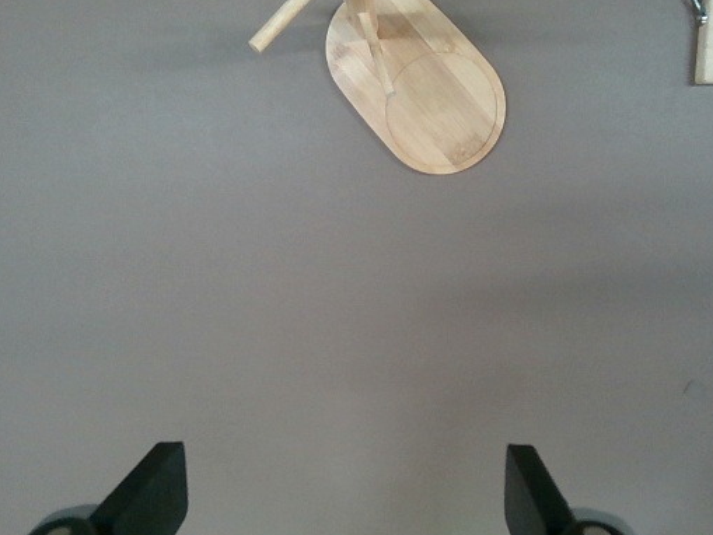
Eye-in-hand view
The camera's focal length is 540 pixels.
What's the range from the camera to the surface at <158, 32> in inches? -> 23
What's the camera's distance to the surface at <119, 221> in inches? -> 25
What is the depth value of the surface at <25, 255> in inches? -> 26
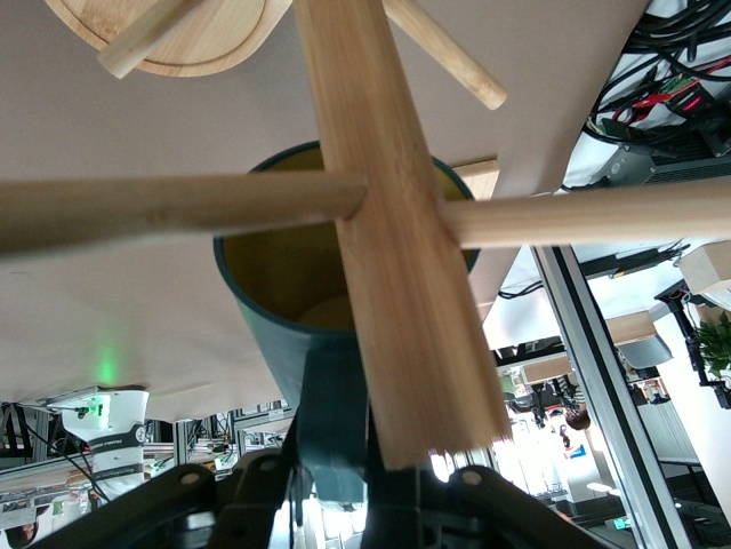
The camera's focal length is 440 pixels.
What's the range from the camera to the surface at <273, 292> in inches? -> 7
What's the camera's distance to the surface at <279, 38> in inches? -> 12
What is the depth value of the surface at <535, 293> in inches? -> 43
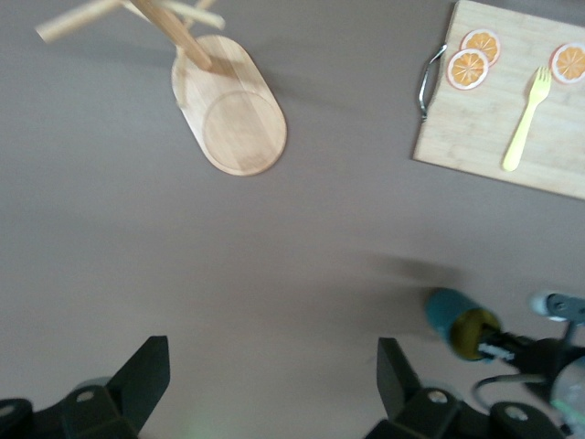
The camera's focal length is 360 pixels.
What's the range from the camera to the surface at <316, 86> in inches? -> 22
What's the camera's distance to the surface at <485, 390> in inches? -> 25
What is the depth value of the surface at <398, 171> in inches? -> 22
